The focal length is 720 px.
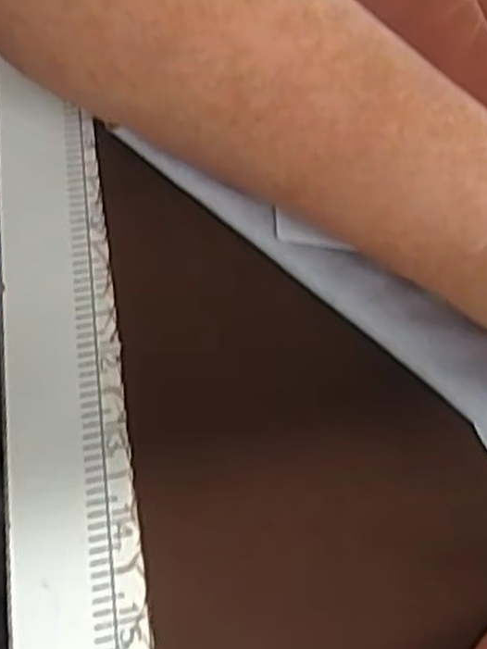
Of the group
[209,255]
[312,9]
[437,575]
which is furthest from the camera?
[209,255]

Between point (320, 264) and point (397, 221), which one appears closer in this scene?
point (397, 221)

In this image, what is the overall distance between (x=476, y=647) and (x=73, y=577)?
0.374ft

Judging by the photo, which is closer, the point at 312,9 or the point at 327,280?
the point at 312,9

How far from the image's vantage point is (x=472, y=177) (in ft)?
0.60

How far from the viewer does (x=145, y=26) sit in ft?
0.61

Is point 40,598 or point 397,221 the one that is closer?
point 397,221

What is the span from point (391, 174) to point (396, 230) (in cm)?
1.6

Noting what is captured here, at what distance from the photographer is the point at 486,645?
8.48 inches

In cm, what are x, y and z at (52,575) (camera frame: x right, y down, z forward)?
(-5.3, 6.7, 22.7)

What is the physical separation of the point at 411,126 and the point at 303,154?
3.1 cm

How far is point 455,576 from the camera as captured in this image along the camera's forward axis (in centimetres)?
22.0

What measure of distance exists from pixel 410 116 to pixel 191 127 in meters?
0.07

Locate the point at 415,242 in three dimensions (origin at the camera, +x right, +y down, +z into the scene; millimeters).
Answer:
(48, -23, 196)

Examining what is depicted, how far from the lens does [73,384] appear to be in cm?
24.1

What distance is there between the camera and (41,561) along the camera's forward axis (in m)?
0.23

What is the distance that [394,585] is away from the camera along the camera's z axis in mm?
217

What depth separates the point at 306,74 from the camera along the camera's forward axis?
18.5 cm

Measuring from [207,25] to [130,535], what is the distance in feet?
0.49

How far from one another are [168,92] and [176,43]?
0.01m

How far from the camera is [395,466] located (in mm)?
224

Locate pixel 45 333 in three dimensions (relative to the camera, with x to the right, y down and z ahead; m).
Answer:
(-0.063, 0.001, 0.244)

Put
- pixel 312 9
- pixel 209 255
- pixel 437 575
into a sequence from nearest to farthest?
1. pixel 312 9
2. pixel 437 575
3. pixel 209 255
